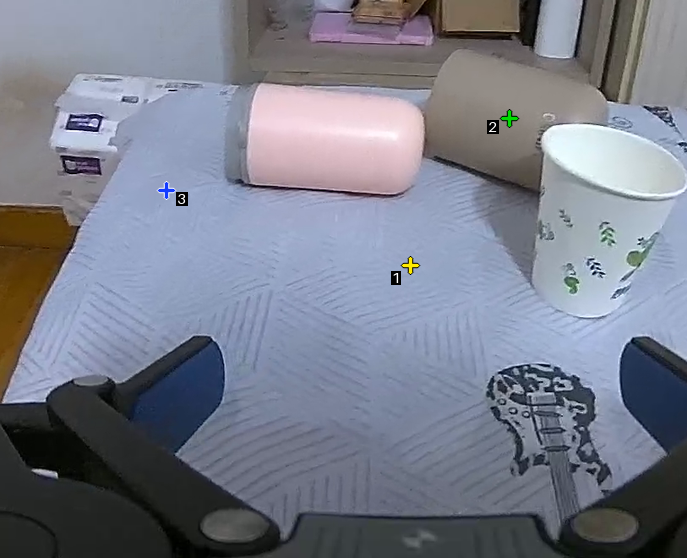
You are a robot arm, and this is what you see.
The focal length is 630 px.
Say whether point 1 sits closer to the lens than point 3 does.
yep
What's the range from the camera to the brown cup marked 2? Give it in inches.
14.3
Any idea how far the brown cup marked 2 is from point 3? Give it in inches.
8.6
